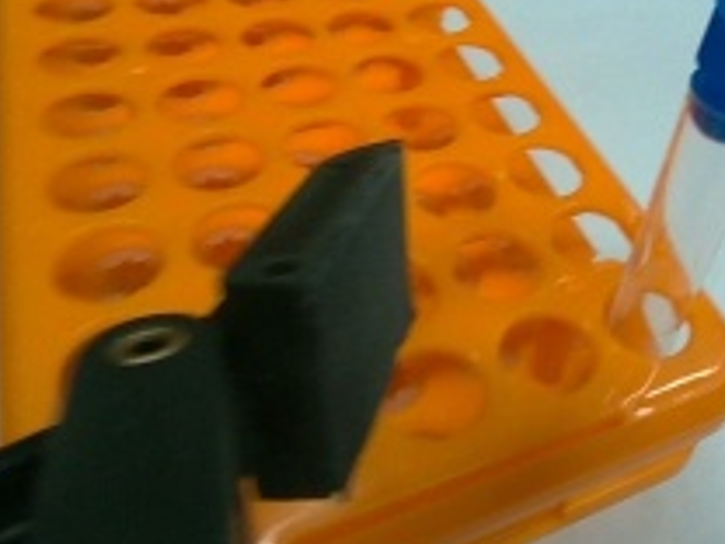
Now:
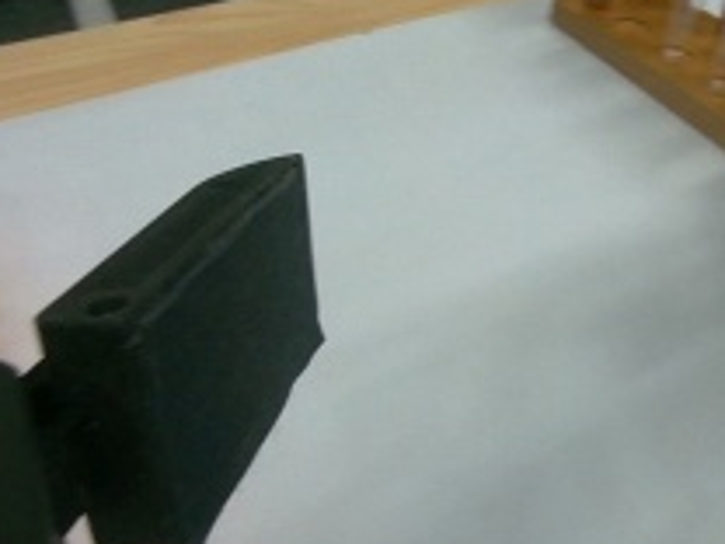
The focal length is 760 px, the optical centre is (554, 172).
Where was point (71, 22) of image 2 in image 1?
out of view
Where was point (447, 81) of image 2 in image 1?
out of view
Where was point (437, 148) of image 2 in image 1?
out of view
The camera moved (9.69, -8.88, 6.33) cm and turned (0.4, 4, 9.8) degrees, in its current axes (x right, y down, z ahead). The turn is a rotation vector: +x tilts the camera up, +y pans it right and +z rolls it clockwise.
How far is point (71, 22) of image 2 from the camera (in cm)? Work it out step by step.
Same point in image 1: out of view, so can't triangulate
Depth ≈ 149.7 cm
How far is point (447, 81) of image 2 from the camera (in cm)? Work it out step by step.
Same point in image 1: out of view, so can't triangulate
Depth ≈ 35.8 cm
